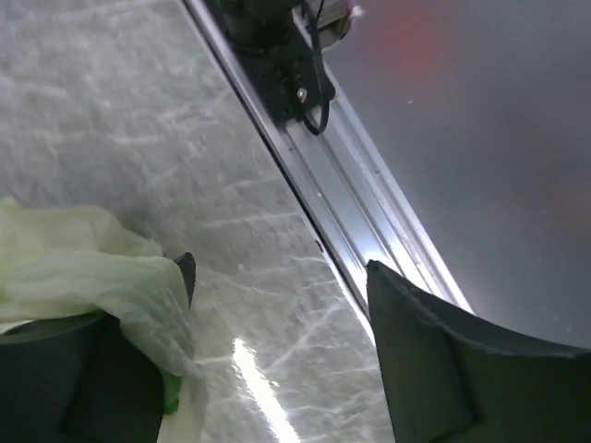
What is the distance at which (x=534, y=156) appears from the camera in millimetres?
373

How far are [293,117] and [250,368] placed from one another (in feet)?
0.790

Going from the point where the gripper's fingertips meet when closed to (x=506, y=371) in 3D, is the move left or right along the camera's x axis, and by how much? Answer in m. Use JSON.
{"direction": "right", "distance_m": 0.036}

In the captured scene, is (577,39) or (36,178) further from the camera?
(577,39)

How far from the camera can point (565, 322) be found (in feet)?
1.174

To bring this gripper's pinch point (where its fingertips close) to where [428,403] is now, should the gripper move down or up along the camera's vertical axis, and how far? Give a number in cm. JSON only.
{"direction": "down", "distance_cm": 2.3}

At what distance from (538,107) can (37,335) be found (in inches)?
18.14

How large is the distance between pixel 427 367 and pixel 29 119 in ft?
1.334

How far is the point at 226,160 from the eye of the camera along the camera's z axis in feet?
1.151

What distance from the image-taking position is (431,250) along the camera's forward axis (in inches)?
13.95

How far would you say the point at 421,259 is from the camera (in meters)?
0.353

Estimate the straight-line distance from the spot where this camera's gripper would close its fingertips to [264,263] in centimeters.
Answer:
19.6

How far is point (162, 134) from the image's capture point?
349mm

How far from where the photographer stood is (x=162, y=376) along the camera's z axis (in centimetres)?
11.5

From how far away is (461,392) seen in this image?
6.5 centimetres

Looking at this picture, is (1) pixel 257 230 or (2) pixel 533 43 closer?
(1) pixel 257 230

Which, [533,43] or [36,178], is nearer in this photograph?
[36,178]

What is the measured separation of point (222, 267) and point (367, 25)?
11.37 inches

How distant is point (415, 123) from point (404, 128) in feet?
0.041

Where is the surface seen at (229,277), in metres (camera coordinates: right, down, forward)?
(-0.061, 0.050, 0.339)

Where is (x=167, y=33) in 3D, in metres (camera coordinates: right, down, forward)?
(-0.127, -0.191, 0.360)

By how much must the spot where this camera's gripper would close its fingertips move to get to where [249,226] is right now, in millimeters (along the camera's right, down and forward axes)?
(-36, -15, 196)

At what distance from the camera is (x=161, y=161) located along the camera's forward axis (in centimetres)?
34.6

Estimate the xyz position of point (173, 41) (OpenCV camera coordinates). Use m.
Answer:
(-0.122, -0.183, 0.360)

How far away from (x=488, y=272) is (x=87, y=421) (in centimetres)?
36.9
